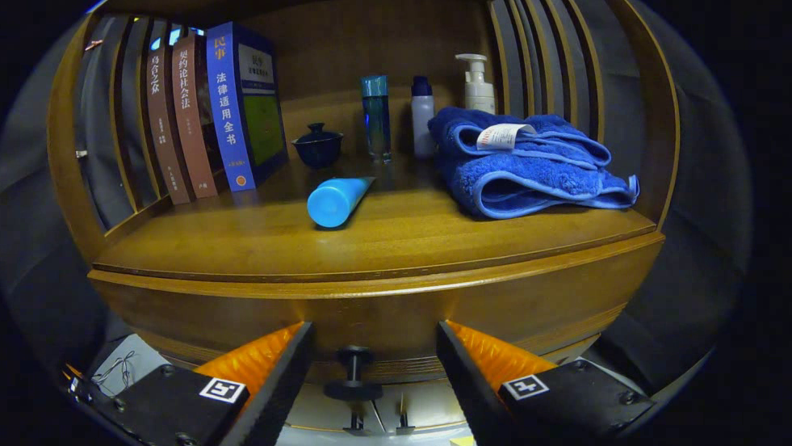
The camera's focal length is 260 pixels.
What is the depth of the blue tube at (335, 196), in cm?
18.3
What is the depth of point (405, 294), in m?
0.12
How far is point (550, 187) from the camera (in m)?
0.16
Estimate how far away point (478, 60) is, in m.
0.30
